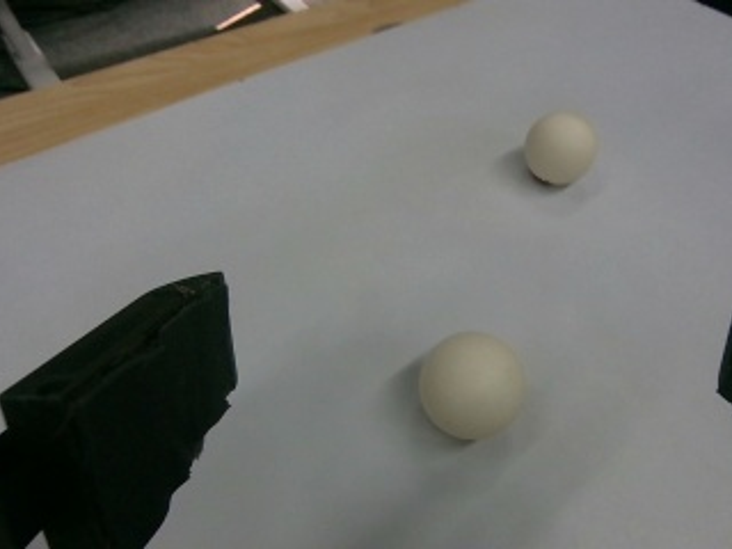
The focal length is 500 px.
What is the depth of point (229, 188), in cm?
26.7
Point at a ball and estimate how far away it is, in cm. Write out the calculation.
Position in the image: (472, 376)
Edges: (449, 340), (496, 434)
Size in pixels = √((496 − 449)² + (434 − 340)²) = 105 px
Real size ≈ 3.8 cm
Distance = focal length × real size ÷ size in pixels = 500 × 3.8 ÷ 105 = 18.1 cm
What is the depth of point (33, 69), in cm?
129.9
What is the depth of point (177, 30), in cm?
153.1
